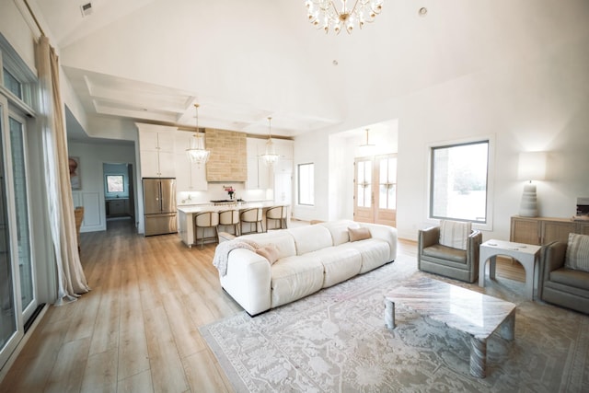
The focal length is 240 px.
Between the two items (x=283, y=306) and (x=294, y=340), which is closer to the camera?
(x=294, y=340)

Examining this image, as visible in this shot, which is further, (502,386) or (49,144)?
(49,144)

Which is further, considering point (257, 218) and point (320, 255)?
point (257, 218)

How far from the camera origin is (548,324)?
7.90ft

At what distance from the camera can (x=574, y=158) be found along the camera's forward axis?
3693mm

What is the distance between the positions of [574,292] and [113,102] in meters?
8.40

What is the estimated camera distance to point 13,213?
223 cm

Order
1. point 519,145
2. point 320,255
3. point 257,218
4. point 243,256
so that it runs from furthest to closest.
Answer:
1. point 257,218
2. point 519,145
3. point 320,255
4. point 243,256

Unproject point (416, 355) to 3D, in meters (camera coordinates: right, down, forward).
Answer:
(1.03, 1.35, 2.02)

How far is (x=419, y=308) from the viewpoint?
2123mm

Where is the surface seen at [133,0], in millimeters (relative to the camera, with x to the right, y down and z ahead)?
(-2293, -2799, 3391)

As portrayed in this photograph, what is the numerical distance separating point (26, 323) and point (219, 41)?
519 cm

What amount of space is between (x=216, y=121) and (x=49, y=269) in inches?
221

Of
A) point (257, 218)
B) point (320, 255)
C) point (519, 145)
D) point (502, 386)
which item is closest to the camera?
point (502, 386)

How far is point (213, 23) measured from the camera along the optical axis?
4652mm

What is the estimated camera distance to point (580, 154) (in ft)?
12.0

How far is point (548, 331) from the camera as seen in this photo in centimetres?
229

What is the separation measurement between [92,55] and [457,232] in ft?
21.0

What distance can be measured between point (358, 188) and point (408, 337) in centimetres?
617

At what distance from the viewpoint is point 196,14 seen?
443 centimetres

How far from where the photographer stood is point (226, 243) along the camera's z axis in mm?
3176

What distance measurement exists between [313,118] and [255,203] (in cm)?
308

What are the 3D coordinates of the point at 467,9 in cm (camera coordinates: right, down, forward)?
(278, -301, 382)
